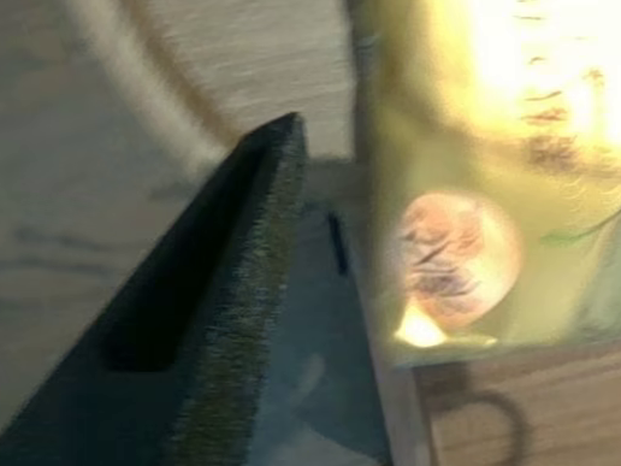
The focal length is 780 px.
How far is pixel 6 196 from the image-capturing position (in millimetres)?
857

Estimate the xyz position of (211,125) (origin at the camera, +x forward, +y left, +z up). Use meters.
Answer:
(0.249, 0.029, 0.033)

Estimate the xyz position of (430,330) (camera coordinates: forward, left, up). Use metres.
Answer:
(0.184, -0.028, -0.023)

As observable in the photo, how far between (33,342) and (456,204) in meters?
0.762

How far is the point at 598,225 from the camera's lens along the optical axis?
0.549 feet

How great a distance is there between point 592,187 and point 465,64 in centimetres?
3.9

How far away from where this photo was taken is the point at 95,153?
84.4 cm

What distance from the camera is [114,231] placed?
0.848m

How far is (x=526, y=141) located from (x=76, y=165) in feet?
2.412

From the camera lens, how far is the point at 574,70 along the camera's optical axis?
162 millimetres

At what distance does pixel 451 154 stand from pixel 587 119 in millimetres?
31

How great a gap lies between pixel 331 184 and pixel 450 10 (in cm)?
9.3

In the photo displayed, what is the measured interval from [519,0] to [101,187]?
2.386ft

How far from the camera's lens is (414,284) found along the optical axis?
0.181 meters

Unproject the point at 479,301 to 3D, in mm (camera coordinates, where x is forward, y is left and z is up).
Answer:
(178, -39, -16)

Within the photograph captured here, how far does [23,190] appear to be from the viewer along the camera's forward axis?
2.805 ft

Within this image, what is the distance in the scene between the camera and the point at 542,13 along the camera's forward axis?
16.1cm

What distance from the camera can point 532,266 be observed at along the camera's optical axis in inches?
6.79
